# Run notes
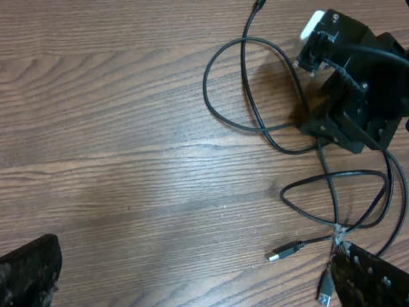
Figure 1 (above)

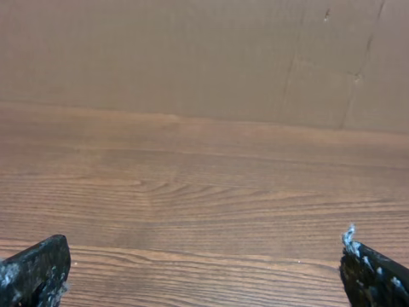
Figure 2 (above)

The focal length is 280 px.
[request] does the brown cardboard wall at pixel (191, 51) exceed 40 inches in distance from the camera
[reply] No.
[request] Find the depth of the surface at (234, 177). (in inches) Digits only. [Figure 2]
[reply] 16.8
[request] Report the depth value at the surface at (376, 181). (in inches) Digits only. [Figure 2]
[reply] 17.5
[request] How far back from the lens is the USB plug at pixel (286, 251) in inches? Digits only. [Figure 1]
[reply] 13.3
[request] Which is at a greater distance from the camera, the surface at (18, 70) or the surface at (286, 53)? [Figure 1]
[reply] surface at (286, 53)
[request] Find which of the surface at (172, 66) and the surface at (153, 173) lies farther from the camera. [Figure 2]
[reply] surface at (172, 66)
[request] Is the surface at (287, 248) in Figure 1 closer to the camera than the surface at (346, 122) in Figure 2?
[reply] Yes.
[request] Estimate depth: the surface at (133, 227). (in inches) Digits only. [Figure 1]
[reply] 12.5
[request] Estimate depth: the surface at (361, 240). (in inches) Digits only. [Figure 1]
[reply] 14.2
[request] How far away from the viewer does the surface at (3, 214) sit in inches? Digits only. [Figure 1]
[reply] 11.7
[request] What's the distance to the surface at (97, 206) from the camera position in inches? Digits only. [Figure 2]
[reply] 13.7
